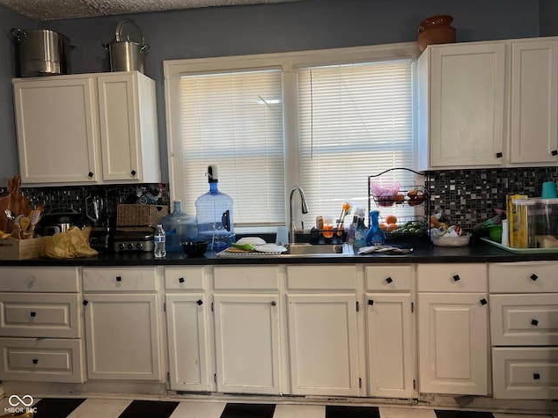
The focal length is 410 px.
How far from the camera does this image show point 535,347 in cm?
217

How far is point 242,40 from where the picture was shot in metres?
2.90

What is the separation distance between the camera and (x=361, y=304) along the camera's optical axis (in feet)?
7.46

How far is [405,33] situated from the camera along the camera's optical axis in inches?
108

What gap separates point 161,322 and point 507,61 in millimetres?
2545

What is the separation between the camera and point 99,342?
247 cm

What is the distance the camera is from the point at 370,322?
2271mm

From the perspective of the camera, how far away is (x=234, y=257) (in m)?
2.36

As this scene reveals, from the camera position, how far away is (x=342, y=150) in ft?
9.48

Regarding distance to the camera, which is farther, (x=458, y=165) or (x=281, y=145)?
(x=281, y=145)

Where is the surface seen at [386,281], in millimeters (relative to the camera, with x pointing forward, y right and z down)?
(2244, 588, 394)

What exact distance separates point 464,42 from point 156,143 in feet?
7.06

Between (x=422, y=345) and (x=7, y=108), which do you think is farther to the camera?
(x=7, y=108)

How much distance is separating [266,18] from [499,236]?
82.7 inches

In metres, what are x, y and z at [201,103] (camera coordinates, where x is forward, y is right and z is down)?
(2.98, -0.56, -0.77)

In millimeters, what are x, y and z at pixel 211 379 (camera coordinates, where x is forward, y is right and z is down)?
(2407, -394, 1000)

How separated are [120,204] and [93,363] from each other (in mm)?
1017

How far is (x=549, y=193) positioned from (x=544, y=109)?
0.50 meters

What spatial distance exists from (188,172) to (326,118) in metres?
1.08

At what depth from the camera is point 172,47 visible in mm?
2960

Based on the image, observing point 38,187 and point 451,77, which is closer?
point 451,77
